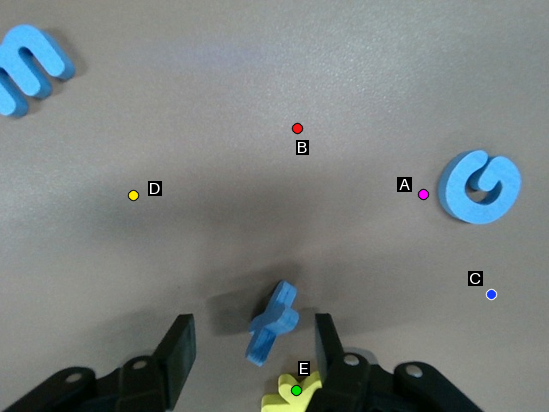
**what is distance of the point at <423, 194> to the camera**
15.0 centimetres

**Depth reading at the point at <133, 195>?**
15.2 centimetres

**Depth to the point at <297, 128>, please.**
14.5 centimetres

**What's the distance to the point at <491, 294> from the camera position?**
15.8 centimetres

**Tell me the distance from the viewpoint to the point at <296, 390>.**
16.0 centimetres

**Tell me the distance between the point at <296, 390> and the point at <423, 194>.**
11.1 centimetres

